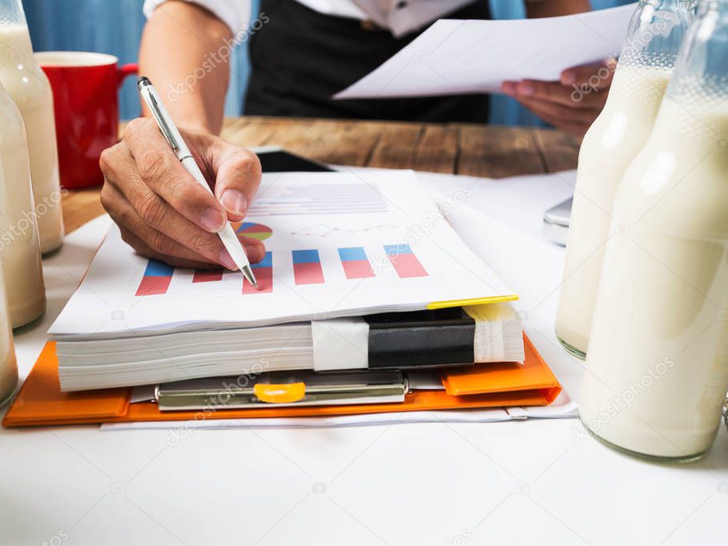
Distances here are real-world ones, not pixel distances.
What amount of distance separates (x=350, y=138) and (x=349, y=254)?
68 cm

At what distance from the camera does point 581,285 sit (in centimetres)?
50

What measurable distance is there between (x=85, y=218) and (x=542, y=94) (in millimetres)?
651

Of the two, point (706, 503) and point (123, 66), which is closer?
point (706, 503)

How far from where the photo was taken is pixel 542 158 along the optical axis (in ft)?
3.71

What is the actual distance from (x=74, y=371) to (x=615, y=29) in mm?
611

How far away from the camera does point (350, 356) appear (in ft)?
1.43

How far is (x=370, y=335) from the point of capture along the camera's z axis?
434 mm

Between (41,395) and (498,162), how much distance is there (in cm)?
83

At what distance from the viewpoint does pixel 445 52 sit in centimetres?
72

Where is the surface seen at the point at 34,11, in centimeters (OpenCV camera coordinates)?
(-102, -81, 203)

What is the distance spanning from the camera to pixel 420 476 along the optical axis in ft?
1.27

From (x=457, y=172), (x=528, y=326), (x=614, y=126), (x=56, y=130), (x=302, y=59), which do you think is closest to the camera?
(x=614, y=126)

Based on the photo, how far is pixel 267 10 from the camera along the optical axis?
1.42 metres

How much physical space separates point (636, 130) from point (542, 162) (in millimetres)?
670

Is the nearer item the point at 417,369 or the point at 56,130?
the point at 417,369

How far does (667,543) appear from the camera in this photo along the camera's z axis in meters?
0.34

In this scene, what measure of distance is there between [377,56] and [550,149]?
1.33 feet

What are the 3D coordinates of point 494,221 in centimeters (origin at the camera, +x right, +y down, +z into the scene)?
(16, -6, 80)

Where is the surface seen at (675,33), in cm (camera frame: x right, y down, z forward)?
(21, -16, 43)

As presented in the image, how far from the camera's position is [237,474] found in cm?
39

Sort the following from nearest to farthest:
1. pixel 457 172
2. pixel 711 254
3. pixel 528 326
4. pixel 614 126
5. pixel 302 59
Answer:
pixel 711 254
pixel 614 126
pixel 528 326
pixel 457 172
pixel 302 59

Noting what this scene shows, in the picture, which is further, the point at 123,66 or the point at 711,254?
the point at 123,66
